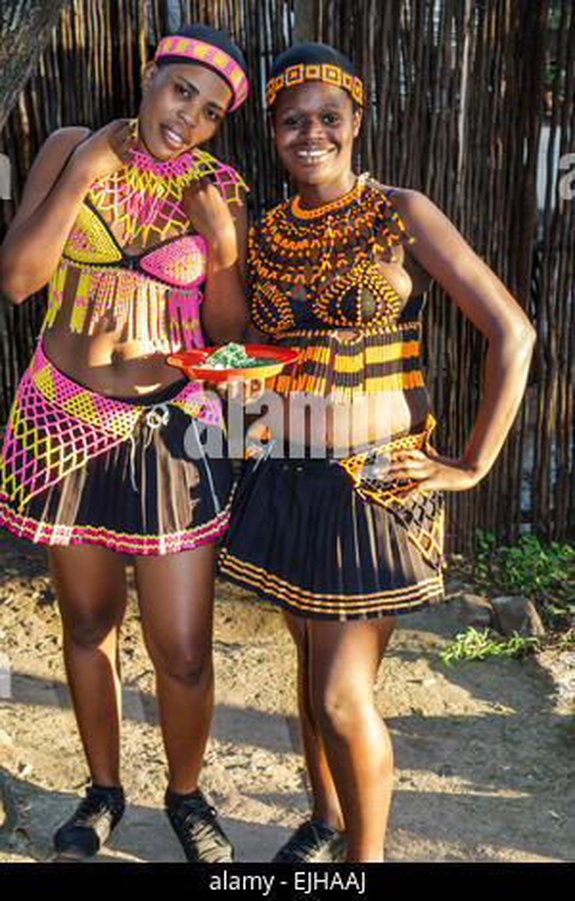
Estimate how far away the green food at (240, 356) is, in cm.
230.9
